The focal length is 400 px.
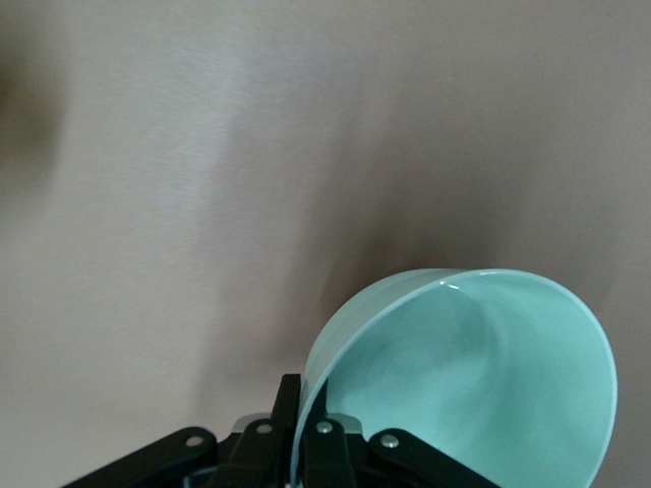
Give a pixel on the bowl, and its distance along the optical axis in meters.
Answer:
(478,386), 0.183 meters

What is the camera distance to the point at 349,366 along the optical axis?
0.587 ft

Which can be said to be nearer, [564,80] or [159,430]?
[564,80]

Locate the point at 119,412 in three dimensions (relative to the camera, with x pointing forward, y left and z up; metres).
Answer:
(0.174, 0.093, -0.073)

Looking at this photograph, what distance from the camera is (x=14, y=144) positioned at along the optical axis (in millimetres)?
141

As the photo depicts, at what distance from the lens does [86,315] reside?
161mm

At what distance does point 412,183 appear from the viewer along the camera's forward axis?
0.155 metres

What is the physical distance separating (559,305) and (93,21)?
18.9cm

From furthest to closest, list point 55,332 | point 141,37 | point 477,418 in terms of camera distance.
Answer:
point 477,418
point 55,332
point 141,37

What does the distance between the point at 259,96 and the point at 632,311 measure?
0.187 meters

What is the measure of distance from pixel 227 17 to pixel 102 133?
2.40 inches

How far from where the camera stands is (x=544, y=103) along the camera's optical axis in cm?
14.9

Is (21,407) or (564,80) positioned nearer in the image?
(564,80)

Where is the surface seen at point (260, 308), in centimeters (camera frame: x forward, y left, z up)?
(16.5, 2.8, -2.5)

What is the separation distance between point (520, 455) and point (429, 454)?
9.1 cm

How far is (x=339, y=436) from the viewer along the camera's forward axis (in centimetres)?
11.4

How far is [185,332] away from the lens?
166 millimetres

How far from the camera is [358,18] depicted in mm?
137
